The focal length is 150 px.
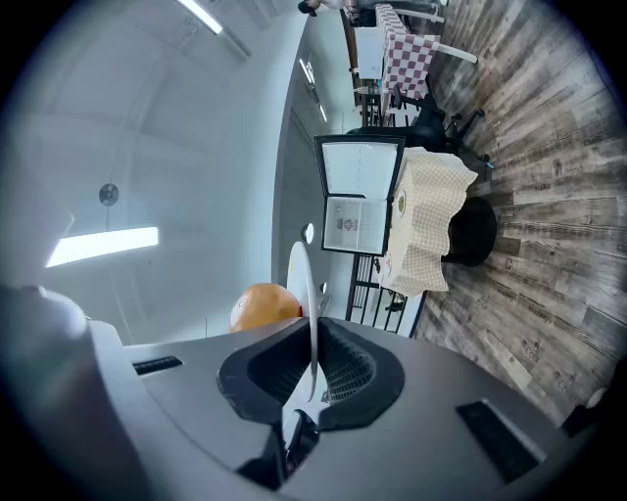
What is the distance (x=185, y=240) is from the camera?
6.968 feet

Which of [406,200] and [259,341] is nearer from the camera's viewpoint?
[259,341]

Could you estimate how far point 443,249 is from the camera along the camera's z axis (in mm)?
551

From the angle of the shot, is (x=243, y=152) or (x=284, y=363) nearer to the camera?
(x=284, y=363)

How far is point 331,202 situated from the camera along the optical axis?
1100 mm

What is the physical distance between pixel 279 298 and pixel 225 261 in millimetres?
2814

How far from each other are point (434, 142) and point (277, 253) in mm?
2257

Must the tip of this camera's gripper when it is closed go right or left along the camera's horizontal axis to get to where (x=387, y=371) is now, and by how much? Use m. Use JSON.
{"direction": "right", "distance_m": 0.038}

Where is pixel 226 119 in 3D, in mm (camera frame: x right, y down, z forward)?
(-1664, -2423, 2038)

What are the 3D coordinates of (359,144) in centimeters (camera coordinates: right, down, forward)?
(22.4, -52.2, 64.5)

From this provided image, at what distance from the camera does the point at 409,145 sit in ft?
2.66

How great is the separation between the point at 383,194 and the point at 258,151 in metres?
2.07

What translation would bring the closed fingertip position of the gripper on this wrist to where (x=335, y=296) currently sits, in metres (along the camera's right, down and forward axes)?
(0.638, 1.451, 4.236)

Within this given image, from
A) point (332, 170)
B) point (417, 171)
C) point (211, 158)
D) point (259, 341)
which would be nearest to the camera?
point (259, 341)

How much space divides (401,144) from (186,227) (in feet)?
10.18

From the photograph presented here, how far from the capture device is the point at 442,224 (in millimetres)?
566

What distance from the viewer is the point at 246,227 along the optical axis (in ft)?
7.26

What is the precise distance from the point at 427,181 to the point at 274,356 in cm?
83.9

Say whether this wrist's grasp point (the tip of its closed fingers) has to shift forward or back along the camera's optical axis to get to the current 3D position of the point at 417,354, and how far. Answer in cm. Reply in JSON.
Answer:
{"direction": "back", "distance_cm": 5.2}

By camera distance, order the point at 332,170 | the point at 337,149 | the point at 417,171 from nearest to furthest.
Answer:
the point at 417,171 → the point at 337,149 → the point at 332,170

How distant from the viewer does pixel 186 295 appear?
7.115 ft

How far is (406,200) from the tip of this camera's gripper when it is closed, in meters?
0.80

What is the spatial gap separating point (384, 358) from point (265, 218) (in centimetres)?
222.1

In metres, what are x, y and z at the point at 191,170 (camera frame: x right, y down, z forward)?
(-2.175, -1.359, 1.998)

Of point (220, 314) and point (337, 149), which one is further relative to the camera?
point (220, 314)

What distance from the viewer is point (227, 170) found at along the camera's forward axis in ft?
7.12

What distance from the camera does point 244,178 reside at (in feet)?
6.92
